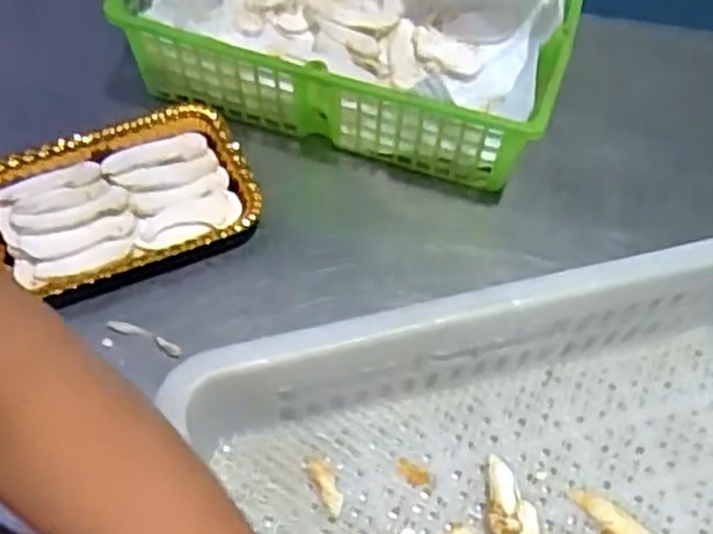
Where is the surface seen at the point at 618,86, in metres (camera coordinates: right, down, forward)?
(0.225, -0.151, 0.704)

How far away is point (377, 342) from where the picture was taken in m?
0.428

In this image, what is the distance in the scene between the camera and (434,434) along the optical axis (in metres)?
0.501

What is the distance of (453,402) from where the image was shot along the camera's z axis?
0.513 m

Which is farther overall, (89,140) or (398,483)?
(89,140)

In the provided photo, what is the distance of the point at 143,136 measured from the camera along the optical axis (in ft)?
1.968

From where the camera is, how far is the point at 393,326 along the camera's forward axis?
433 millimetres

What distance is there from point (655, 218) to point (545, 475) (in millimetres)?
228

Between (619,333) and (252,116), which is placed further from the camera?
(252,116)

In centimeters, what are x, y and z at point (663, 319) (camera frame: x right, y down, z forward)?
(20.2, 3.6, 52.2)

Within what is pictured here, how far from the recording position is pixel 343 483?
480 millimetres

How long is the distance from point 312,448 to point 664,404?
0.237 metres

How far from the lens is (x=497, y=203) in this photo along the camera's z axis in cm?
60.6

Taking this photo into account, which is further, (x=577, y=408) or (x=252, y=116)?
(x=252, y=116)

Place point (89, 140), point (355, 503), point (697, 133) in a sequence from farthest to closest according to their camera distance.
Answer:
point (697, 133) > point (89, 140) > point (355, 503)

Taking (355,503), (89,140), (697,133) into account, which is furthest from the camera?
(697,133)

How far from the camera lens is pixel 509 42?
0.672m

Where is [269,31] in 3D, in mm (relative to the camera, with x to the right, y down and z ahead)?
(-70, -186, 667)

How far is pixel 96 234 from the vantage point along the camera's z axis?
54.7 cm

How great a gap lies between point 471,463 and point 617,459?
96 millimetres

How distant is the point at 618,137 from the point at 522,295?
0.260 metres

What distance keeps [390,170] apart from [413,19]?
0.140 m

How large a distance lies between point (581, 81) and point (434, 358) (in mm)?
346
